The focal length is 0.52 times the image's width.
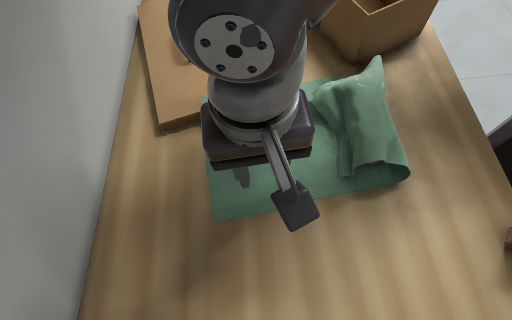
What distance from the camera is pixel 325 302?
0.33 metres

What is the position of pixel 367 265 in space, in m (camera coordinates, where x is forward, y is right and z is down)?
(0.341, 0.140, 0.133)

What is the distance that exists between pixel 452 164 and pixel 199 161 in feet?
1.22

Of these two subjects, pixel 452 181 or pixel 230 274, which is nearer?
pixel 230 274

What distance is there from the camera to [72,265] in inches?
13.71

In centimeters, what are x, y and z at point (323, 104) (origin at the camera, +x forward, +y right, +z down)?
(41.3, 10.3, -8.5)

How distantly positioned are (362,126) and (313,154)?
0.09 meters

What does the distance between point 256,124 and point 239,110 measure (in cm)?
3.0

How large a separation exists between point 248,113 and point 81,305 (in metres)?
0.36

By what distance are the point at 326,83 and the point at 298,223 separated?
306 mm

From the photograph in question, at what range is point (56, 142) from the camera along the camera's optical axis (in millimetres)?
339

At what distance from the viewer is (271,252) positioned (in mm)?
357

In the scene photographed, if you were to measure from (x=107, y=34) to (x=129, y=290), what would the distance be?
418 mm

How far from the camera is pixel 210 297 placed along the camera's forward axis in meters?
0.34

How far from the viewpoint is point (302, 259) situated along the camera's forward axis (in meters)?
0.35

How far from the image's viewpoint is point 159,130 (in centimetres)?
45.6

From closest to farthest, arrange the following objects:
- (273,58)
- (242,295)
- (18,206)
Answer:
(273,58) → (18,206) → (242,295)

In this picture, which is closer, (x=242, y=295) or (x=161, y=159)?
(x=242, y=295)

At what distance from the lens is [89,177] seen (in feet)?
1.30

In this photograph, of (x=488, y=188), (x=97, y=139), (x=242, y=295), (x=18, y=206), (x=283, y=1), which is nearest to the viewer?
(x=283, y=1)

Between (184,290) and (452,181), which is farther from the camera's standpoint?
(452,181)

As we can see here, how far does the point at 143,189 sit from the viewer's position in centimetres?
41.2

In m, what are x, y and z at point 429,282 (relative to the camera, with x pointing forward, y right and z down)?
(0.327, 0.209, 0.148)
